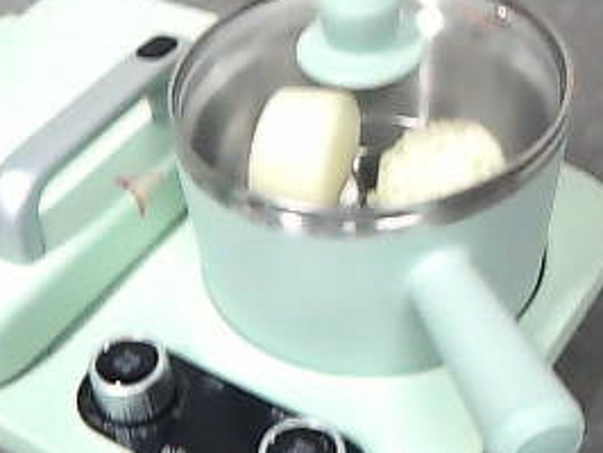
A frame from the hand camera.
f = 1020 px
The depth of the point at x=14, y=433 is 42 cm.
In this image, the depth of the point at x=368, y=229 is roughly 37 cm.
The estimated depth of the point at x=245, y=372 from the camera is 43 cm.
